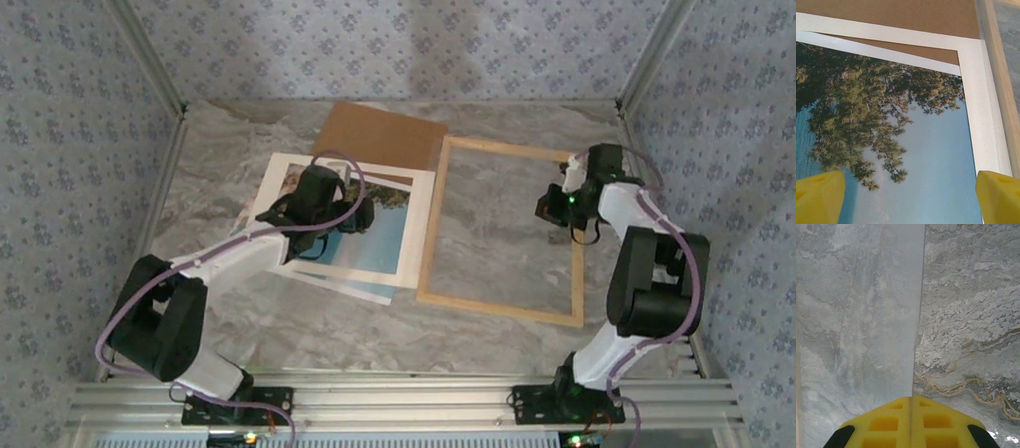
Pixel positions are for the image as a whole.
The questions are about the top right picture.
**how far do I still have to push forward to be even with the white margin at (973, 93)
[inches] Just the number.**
6.4

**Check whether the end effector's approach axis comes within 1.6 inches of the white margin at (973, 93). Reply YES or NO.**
NO

